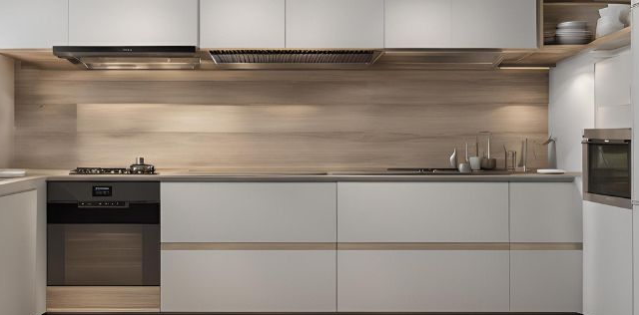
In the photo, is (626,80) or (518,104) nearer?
(626,80)

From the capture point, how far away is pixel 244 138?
15.7 feet

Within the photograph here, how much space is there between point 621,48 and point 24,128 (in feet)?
12.8

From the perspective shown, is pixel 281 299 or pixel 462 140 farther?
pixel 462 140

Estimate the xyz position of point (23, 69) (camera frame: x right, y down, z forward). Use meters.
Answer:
(-2.08, -0.62, 4.62)

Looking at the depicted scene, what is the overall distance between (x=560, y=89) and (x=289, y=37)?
6.19 ft

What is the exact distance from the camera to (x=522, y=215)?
424 cm

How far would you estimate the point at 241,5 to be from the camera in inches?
167

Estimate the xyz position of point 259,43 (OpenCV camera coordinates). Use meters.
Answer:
(-0.38, -0.72, 4.28)

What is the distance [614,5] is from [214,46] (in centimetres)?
242

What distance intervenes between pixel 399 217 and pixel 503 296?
773 millimetres

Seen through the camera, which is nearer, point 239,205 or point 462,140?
point 239,205

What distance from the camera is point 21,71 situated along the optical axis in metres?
4.62

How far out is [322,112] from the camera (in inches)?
190

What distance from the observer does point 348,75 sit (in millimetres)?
4831

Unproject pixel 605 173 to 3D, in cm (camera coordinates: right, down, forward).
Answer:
(154, 9, 391)

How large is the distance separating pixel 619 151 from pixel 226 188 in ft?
7.01

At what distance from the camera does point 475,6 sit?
4.38m

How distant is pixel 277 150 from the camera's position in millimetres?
4796

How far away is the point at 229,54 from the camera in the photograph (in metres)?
4.43

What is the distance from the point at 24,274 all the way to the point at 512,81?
3439 mm
